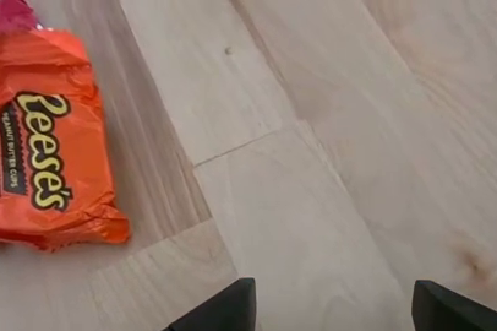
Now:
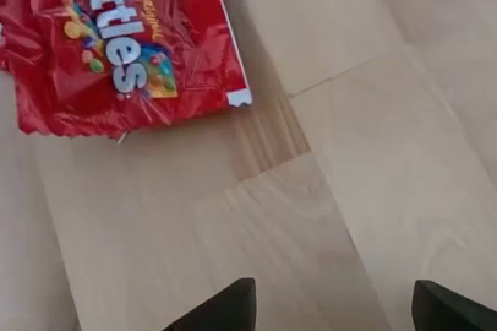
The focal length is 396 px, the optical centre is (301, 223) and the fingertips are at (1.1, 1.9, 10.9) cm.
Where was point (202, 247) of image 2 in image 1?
[102, 313]
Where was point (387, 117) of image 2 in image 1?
[283, 185]
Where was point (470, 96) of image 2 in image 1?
[356, 166]
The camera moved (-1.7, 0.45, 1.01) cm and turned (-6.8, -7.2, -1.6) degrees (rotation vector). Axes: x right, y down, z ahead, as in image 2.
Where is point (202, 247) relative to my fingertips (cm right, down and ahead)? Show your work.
Same point in image 1: (102, 313)
Lens distortion: small
Corrected for the turn = (102, 313) rotated by (6.8, 7.2, 1.6) degrees = (162, 257)
Parallax in x = 162 - 202 = -40 px
Pixels from centre = 162 - 301 = -139 px
Depth = (focal length × move right - pixels from centre × move ahead) / parallax = (396 × (-1.7) - (-139) × 1.01) / (-40) = (-673.2 - (-140.39)) / (-40) = -532.81 / (-40) = 13.3 cm
Right of the camera = (x - centre x) × depth / focal length = (202 - 301) × 13.3 / 396 = -3.3 cm
Down from the camera = (y - centre y) × depth / focal length = (247 - 223) × 13.3 / 396 = 0.8 cm
Offset = (right, down, depth) - fingertips = (-3.3, 0.8, 13.3) - (1.1, 1.9, 10.9) = (-4.4, -1.1, 2.4) cm
Between the fingers? no
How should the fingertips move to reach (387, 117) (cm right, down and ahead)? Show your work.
Same point in image 1: (283, 185)
Lens distortion: small
Corrected for the turn = (283, 185) rotated by (6.8, 7.2, 1.6) degrees = (335, 137)
Parallax in x = 335 - 387 = -52 px
Pixels from centre = 335 - 301 = 34 px
Depth = (focal length × move right - pixels from centre × move ahead) / parallax = (396 × (-1.7) - 34 × 1.01) / (-52) = (-673.2 - 34.34) / (-52) = -707.54 / (-52) = 13.6 cm
Right of the camera = (x - centre x) × depth / focal length = (387 - 301) × 13.6 / 396 = 3.0 cm
Down from the camera = (y - centre y) × depth / focal length = (117 - 223) × 13.6 / 396 = -3.6 cm
Offset = (right, down, depth) - fingertips = (3.0, -3.6, 13.6) - (1.1, 1.9, 10.9) = (1.9, -5.5, 2.7) cm
Between the fingers? no
